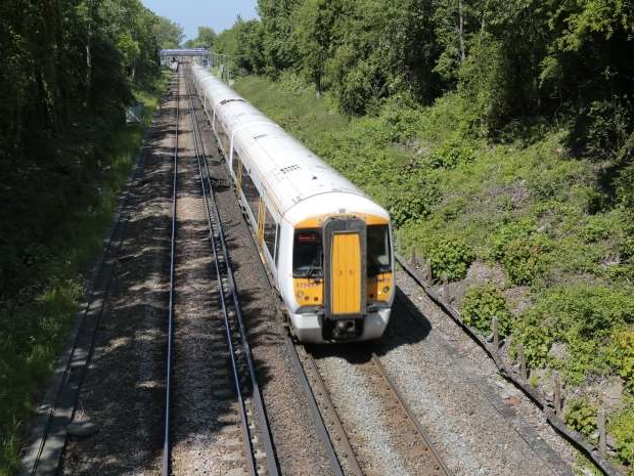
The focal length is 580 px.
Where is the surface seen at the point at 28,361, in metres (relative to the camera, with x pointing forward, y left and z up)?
(11.51, 5.73, -2.45)

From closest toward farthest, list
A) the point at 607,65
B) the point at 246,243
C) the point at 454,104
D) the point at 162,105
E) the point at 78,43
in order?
the point at 607,65 < the point at 246,243 < the point at 454,104 < the point at 78,43 < the point at 162,105

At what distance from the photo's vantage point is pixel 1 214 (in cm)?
1778

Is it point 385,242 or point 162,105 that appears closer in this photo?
point 385,242

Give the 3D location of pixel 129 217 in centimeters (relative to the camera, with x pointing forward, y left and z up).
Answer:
(2242, 724, 79)

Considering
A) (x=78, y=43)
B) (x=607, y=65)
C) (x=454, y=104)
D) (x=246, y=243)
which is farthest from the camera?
(x=78, y=43)

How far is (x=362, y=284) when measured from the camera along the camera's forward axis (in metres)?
11.2

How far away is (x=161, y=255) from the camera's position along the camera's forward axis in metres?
18.2

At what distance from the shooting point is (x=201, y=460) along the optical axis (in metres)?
9.14

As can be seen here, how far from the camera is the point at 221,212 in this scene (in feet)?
74.3

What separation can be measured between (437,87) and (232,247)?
1532 centimetres

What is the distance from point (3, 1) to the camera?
61.7 ft

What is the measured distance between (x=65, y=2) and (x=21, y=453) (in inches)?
957

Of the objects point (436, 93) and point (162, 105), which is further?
point (162, 105)

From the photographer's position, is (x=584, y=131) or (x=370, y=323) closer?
(x=370, y=323)

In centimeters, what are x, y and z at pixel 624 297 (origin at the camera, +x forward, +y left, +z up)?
(1135, -596, -115)

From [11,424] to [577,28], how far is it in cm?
1423

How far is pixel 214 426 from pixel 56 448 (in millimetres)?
2538

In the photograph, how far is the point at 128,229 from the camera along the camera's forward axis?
20921 mm

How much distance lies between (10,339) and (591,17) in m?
14.4

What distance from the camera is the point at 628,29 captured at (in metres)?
13.5

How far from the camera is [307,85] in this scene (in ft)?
164

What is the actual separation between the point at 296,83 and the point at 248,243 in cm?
3599
